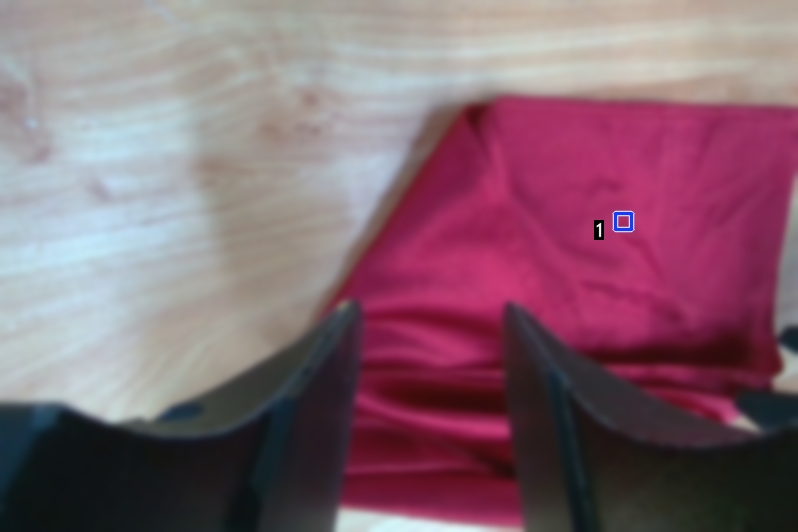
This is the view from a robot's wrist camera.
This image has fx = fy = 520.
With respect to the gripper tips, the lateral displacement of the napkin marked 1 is 3.8 in to the right.
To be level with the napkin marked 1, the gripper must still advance 3.9 in.
